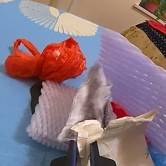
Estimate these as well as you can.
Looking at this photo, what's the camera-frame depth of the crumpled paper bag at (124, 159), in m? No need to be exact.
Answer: approx. 0.13m
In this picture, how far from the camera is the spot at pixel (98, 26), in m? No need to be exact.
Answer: approx. 0.55m
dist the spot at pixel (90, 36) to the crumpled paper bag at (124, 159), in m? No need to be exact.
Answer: approx. 0.39m
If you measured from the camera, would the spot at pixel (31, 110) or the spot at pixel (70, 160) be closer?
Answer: the spot at pixel (70, 160)
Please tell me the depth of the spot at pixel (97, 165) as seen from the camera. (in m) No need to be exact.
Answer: approx. 0.09m
